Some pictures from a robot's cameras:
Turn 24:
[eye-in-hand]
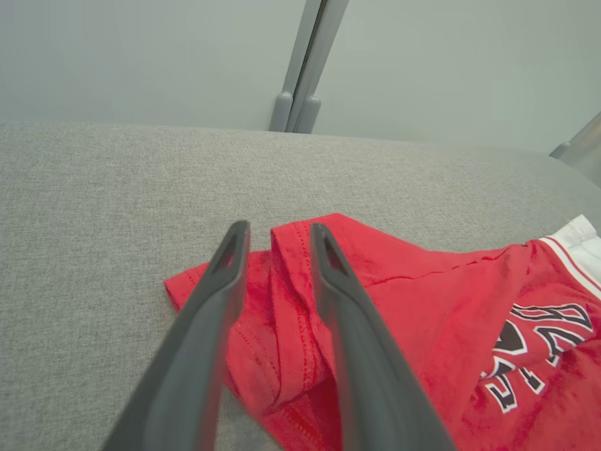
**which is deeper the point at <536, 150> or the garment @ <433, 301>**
point at <536, 150>

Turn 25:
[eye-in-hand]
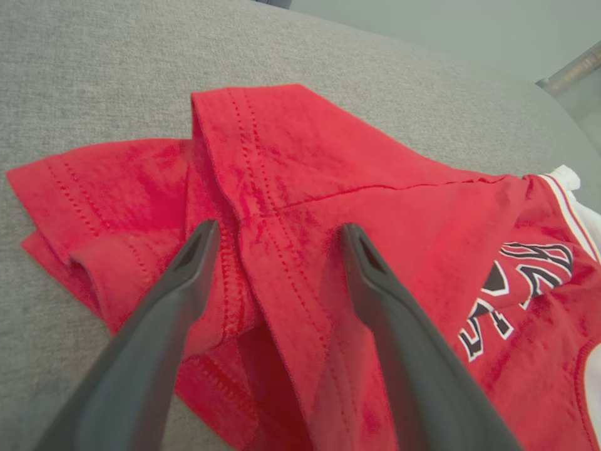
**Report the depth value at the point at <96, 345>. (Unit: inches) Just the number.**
3.8

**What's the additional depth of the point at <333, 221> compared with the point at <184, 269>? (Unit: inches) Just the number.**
1.0

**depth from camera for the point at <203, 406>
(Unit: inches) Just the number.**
4.1

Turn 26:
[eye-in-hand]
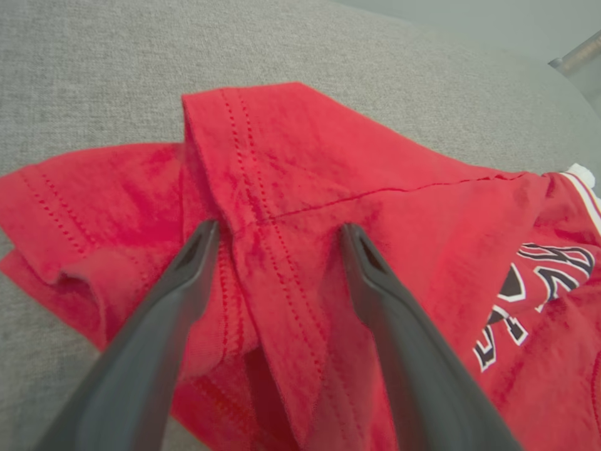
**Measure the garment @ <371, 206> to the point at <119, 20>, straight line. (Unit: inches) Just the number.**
6.3

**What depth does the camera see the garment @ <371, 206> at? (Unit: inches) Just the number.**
4.4

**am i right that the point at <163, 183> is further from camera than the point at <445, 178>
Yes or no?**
no

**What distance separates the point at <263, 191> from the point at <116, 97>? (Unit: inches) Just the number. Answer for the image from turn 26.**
3.5

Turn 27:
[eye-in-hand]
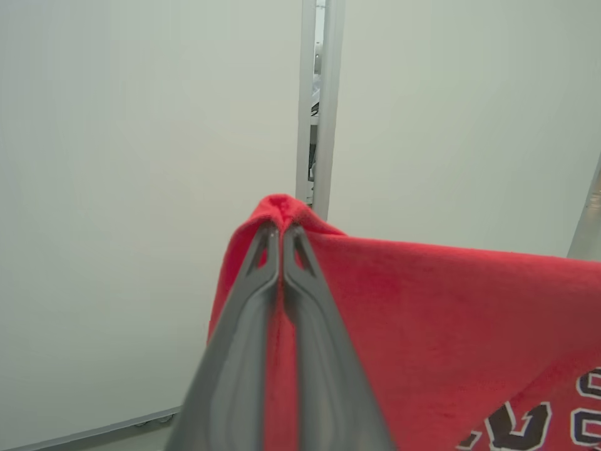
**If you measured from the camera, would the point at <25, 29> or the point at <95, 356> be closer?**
point at <25, 29>

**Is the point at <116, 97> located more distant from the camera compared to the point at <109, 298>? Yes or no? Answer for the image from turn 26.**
yes

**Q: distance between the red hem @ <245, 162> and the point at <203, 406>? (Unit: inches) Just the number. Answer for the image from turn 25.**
3.3

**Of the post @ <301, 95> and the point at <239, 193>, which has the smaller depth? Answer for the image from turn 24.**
point at <239, 193>

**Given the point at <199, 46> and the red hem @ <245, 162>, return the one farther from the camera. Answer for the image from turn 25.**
point at <199, 46>

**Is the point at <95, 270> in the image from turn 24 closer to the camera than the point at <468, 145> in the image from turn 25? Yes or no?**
yes

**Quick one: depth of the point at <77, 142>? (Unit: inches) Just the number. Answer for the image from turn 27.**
18.9

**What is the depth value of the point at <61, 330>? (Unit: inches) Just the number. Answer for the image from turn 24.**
5.7

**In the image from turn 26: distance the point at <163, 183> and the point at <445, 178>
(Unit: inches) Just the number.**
4.8

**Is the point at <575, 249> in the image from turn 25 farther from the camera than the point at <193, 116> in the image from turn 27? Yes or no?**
no

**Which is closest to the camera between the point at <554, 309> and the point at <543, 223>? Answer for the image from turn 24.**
point at <554, 309>

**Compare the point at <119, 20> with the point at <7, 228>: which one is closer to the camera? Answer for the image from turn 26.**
point at <7, 228>

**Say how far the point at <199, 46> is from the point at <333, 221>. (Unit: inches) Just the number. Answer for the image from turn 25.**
5.9

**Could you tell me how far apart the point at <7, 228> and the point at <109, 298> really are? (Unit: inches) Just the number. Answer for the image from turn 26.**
1.5

